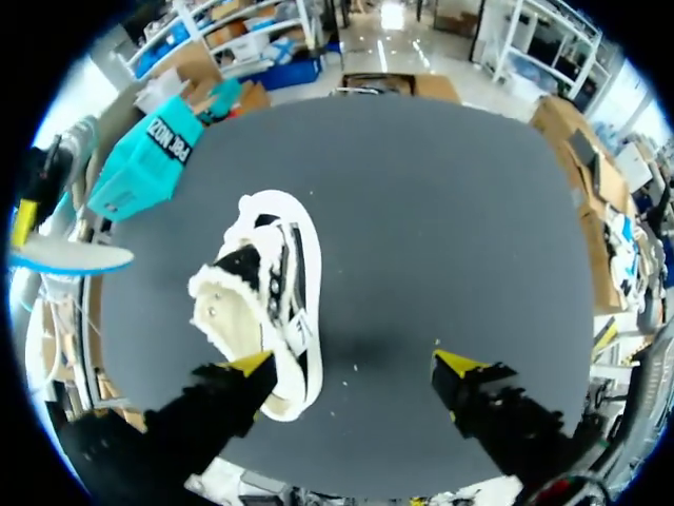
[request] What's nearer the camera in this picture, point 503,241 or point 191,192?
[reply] Point 503,241 is nearer the lens.
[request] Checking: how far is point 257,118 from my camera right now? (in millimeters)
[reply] The depth is 359mm.
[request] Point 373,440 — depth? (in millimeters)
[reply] Approximately 208mm.
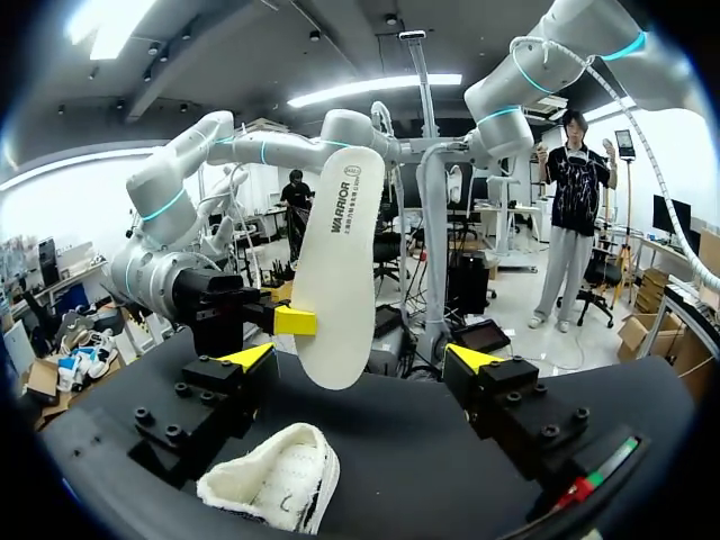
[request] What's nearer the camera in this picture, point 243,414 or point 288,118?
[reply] Point 243,414 is nearer the lens.
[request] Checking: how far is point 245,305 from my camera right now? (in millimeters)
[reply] The depth is 222mm.
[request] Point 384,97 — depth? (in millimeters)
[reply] Approximately 3910mm.
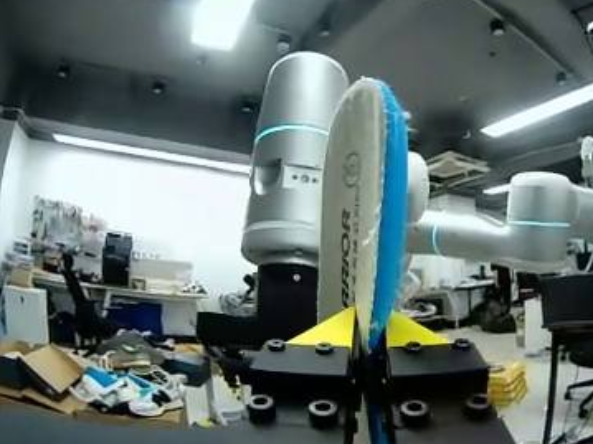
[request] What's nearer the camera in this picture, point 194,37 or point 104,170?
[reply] Point 194,37 is nearer the lens.
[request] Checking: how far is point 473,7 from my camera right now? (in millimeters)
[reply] The depth is 2433mm.
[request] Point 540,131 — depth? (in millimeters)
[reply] Approximately 3948mm.
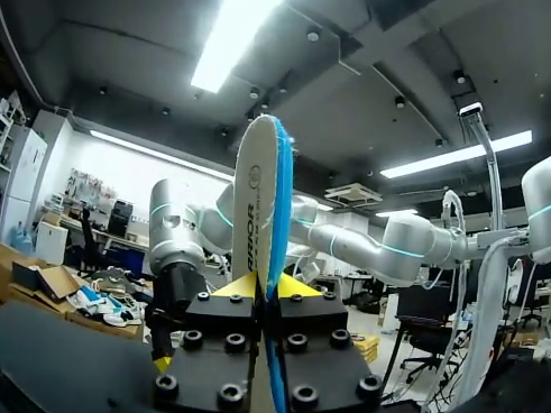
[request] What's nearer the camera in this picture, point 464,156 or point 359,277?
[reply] Point 464,156 is nearer the lens.
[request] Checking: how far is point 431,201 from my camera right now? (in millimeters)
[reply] The depth is 4749mm.
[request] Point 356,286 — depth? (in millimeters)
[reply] Approximately 5863mm.
